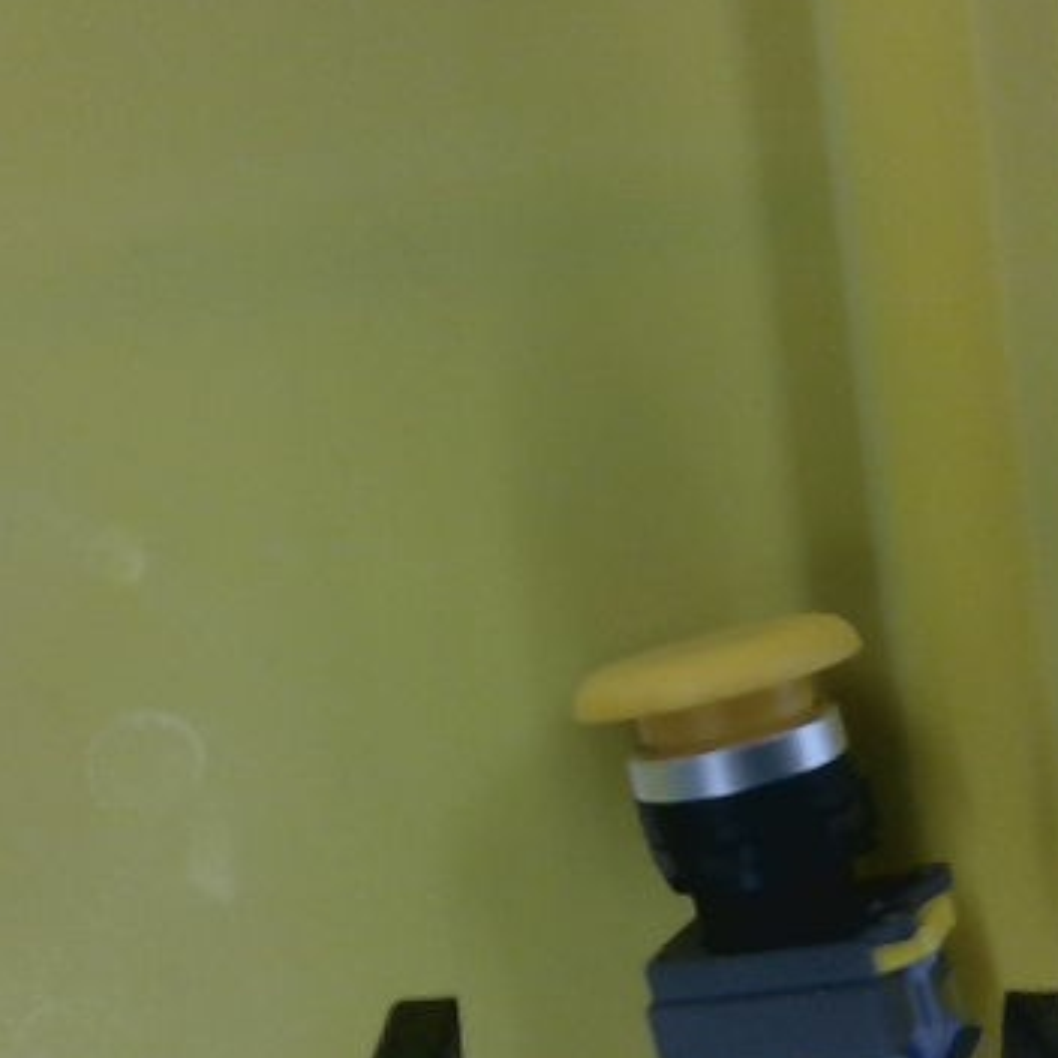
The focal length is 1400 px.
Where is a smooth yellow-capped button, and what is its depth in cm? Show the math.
Pixel: (734, 683)
Edges: (707, 634), (734, 742)
Span in pixels = sqrt((734 - 707)**2 + (742 - 634)**2) = 111 px
Physical span ~ 1.5 cm
Depth = focal length * physical span / span in pixels = 1400 * 1.5 / 111 = 18.9 cm
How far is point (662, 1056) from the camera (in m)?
0.18
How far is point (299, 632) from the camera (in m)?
0.19
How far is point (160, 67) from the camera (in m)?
0.19
